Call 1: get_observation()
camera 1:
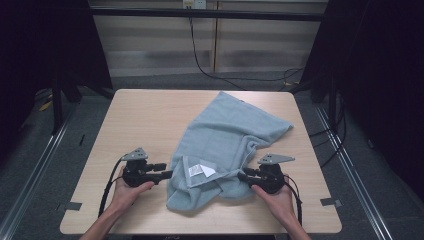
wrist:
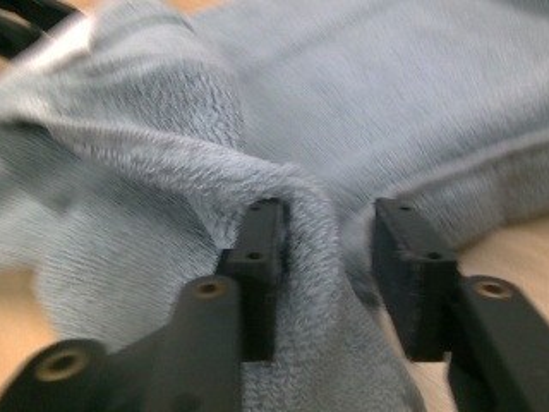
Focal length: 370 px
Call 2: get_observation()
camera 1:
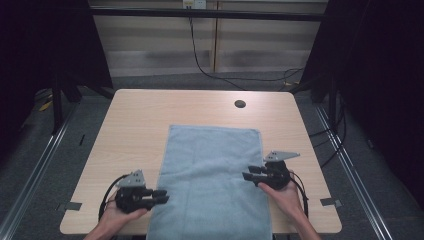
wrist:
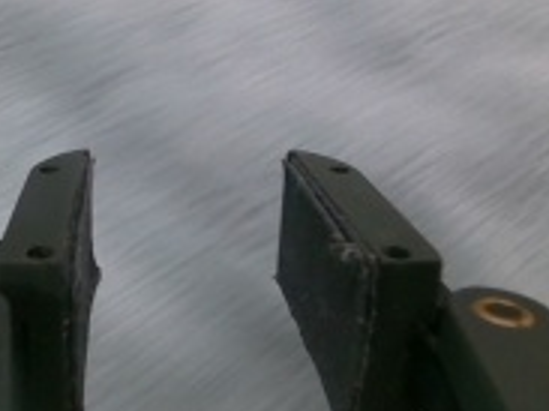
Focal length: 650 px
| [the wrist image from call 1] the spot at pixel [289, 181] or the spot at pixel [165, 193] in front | the spot at pixel [289, 181] |
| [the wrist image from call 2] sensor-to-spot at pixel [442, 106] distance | 18 centimetres |
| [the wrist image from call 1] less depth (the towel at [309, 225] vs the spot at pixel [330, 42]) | the towel at [309, 225] |
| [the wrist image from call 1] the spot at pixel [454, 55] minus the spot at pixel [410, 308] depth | 12 centimetres |
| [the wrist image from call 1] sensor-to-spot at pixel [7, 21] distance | 22 centimetres |
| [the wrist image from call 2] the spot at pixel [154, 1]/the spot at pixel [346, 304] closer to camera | the spot at pixel [346, 304] |
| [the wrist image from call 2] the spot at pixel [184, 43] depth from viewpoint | 19 centimetres |
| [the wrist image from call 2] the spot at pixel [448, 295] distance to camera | 8 centimetres |
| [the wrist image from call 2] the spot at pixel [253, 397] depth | 14 centimetres |
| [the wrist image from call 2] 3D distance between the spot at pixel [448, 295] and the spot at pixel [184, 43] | 13 centimetres |
